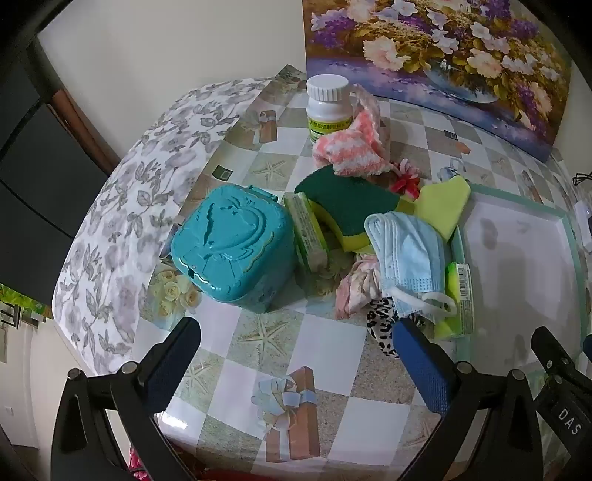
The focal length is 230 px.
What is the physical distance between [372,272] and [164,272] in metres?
0.22

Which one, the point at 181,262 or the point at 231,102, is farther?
the point at 231,102

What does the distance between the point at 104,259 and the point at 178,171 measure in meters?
0.19

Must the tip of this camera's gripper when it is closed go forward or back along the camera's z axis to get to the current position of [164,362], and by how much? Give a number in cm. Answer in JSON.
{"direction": "back", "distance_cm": 6.4}

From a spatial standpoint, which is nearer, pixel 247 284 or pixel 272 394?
pixel 247 284

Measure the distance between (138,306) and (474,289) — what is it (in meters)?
0.40

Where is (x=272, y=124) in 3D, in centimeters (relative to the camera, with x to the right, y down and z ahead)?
(-3.7, -21.3, 32.9)

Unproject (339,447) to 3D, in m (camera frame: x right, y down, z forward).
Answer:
(0.041, 0.175, 0.147)

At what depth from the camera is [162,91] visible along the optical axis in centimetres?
52.6

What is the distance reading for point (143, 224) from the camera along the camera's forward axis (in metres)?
0.29

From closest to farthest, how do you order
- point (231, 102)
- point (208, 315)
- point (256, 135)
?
point (208, 315) → point (256, 135) → point (231, 102)

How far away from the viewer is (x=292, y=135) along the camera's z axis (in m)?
0.31

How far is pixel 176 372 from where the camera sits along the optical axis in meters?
0.07

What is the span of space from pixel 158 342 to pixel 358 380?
21.5 cm

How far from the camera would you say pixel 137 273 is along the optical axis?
253 mm

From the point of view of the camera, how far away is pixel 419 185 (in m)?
0.25

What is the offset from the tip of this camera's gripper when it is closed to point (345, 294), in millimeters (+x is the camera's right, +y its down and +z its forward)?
(38, -4, 38)

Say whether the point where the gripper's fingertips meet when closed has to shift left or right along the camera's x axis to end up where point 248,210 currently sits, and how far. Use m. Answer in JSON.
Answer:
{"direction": "left", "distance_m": 0.032}

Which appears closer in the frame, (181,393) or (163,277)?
(181,393)

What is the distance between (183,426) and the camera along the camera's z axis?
6.60 inches

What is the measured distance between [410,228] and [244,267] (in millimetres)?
135

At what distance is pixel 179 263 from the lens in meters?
0.15

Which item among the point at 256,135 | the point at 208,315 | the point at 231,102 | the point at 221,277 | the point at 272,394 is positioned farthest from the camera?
the point at 231,102

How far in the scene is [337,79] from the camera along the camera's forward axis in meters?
0.20

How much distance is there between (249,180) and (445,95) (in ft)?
1.33

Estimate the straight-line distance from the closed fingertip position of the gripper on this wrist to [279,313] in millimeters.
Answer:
86

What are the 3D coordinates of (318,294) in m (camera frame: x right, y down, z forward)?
(0.023, 0.038, 0.215)
